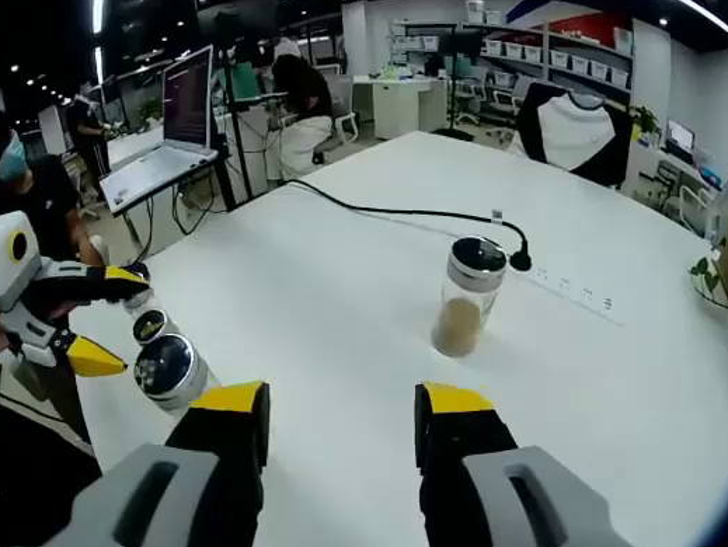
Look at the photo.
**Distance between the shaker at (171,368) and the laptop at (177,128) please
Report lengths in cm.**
70.3 cm

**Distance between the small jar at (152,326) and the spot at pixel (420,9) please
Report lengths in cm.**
583.7 cm

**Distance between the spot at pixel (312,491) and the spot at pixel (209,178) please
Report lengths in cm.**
261.9 cm

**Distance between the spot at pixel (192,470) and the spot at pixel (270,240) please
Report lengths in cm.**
46.9 cm

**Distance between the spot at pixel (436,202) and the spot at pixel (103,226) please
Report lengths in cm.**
320.2 cm

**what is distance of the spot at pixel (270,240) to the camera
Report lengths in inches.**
19.3 in

